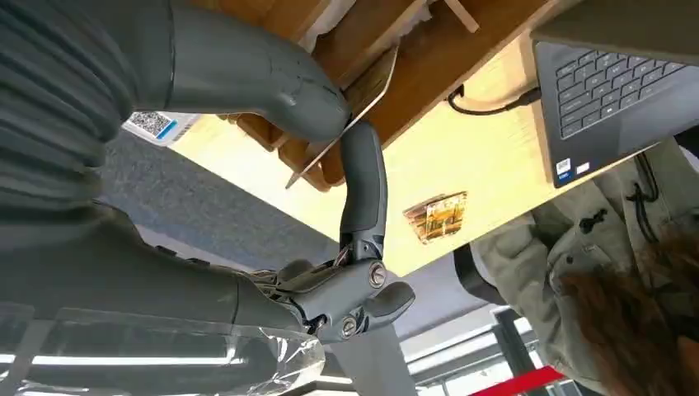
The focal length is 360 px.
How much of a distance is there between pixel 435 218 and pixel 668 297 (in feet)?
1.598

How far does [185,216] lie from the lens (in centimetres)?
152.6

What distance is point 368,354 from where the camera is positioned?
115.7 cm

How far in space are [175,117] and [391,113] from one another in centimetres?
17.0

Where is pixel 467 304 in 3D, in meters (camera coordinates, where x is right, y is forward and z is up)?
(1.041, 3.151, -0.919)

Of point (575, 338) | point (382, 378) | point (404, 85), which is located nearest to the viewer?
point (404, 85)

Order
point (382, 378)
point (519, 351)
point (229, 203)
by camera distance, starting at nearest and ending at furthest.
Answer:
point (382, 378) → point (229, 203) → point (519, 351)

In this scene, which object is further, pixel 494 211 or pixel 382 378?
pixel 382 378

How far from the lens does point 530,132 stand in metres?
0.390

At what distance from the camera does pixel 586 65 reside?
0.314m

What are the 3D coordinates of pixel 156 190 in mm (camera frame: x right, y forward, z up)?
(-752, 1377, 39)

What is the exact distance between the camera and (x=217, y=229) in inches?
64.63

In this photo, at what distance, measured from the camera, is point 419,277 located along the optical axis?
248.5 cm

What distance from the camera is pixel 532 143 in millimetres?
409

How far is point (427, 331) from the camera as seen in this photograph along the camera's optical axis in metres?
3.431

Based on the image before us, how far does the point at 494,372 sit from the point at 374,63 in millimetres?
4137

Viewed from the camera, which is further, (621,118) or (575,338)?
(575,338)

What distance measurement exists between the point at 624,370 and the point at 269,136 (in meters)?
0.721

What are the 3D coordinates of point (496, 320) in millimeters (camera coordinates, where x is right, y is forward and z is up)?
(1387, 3365, -1139)

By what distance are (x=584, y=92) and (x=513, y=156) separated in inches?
3.90

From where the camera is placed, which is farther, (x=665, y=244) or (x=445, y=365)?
(x=445, y=365)

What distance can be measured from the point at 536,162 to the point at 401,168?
181mm

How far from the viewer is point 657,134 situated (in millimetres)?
424
